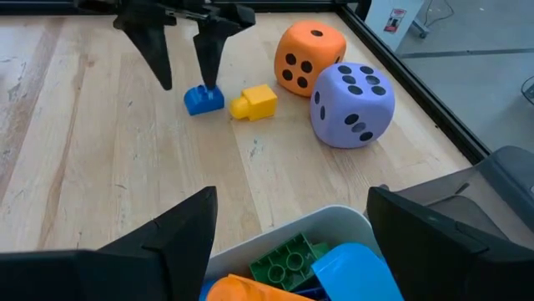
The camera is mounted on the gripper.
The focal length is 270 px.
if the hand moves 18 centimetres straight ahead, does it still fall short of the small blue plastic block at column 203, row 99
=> Yes
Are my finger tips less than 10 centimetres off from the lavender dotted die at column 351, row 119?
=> No
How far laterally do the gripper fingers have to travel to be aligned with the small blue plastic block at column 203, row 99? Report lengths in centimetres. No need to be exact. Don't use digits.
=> Left nine centimetres
